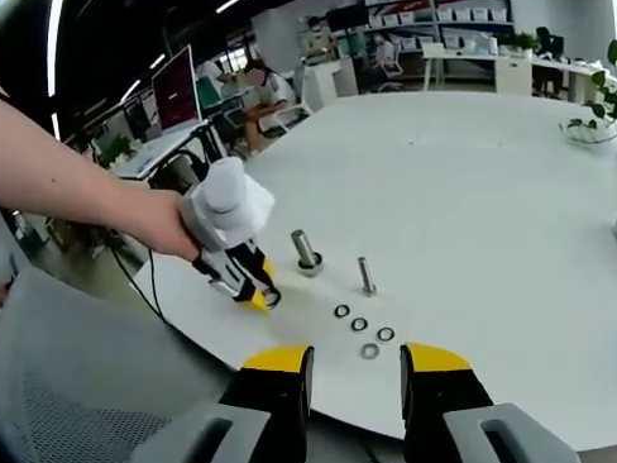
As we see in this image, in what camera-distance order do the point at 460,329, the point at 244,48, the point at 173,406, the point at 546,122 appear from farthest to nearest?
the point at 244,48
the point at 546,122
the point at 173,406
the point at 460,329

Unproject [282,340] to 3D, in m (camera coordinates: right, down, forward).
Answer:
(-0.034, 0.131, 0.303)

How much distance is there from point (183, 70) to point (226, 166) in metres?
0.73

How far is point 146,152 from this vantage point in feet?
2.79

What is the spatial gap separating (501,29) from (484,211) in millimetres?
5719

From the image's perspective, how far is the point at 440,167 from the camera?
48.2 centimetres

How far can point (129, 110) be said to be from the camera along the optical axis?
379.3 centimetres

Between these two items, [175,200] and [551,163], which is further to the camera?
[551,163]

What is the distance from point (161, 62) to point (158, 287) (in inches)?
210.56

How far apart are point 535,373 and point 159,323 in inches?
21.08

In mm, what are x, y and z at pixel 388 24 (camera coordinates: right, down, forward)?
(1384, -3994, 3841)

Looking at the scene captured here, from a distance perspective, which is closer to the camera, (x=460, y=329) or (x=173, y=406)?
(x=460, y=329)

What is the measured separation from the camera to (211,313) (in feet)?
1.23

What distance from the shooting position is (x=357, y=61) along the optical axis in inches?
161.58

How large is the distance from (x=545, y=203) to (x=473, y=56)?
304.8cm

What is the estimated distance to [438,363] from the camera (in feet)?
0.27

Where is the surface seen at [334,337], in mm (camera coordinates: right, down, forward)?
(27, 119, 286)

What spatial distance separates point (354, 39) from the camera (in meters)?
3.98

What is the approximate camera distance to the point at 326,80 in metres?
3.76

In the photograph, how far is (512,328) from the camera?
209 mm

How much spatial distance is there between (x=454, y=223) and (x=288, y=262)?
0.846 ft

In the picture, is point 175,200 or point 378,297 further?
point 378,297

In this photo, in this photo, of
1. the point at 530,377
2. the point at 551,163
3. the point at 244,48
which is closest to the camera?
the point at 530,377
